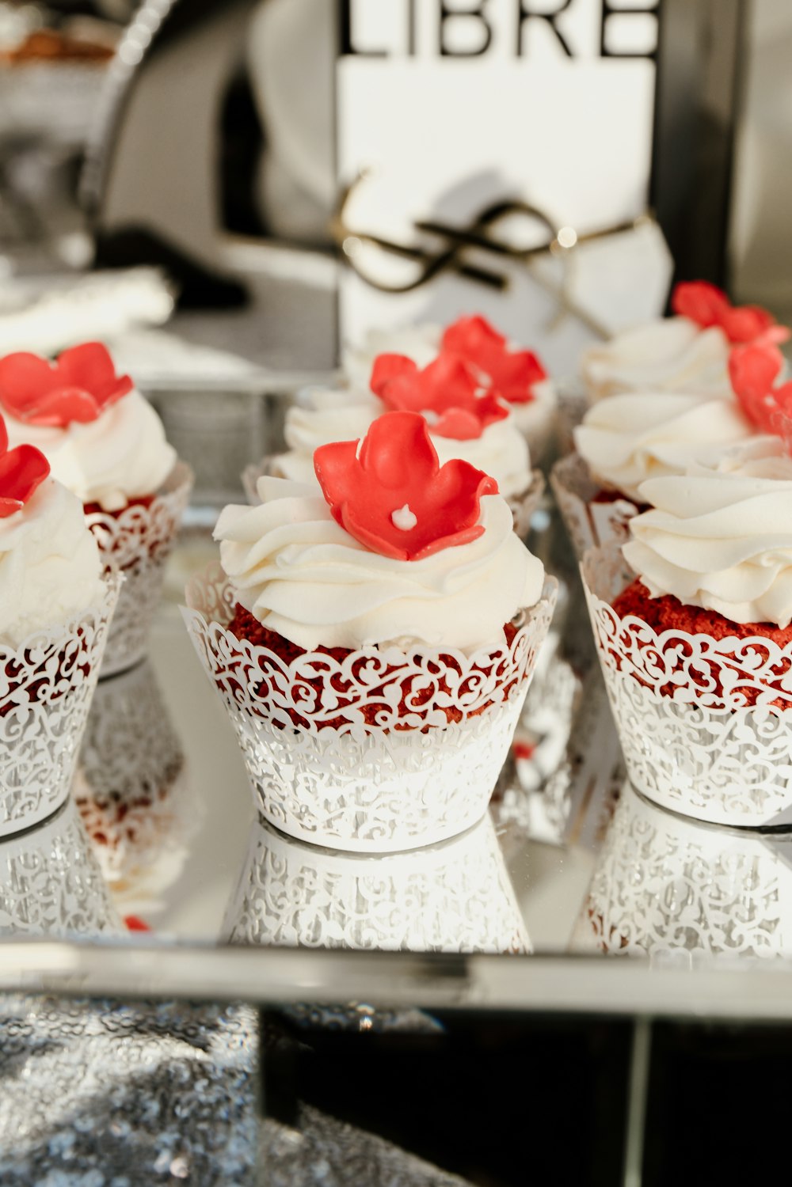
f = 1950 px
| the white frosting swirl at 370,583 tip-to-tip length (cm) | 7 |
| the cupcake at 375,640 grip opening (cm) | 7 |
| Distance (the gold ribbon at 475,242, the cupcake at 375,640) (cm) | 34 |
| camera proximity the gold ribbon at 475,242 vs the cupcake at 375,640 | cupcake |
